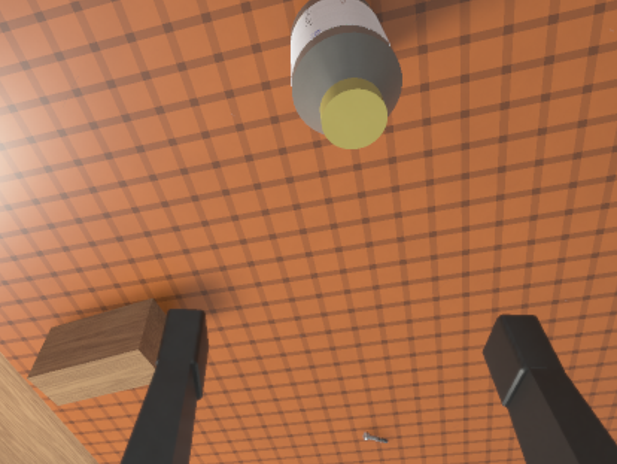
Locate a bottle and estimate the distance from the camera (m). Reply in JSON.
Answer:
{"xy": [343, 69], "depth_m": 0.238}

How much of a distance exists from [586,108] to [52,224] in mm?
419

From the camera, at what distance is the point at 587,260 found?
457 millimetres

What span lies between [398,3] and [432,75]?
0.054m

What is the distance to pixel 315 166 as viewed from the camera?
38.6 cm

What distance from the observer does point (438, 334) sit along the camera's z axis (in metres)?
0.513

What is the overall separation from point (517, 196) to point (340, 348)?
22.6 cm

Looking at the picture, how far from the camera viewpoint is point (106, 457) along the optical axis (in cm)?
65.5

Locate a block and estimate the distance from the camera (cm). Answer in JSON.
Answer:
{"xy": [100, 354], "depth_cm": 43.3}

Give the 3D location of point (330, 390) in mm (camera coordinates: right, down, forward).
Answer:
(23, 177, 568)

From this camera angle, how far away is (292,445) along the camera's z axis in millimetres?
641

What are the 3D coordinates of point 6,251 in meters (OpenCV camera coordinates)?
(-0.272, 0.018, 0.426)

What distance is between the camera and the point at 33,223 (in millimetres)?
408

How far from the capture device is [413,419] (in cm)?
60.8

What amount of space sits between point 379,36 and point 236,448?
558 mm

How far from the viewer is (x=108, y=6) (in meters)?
0.306
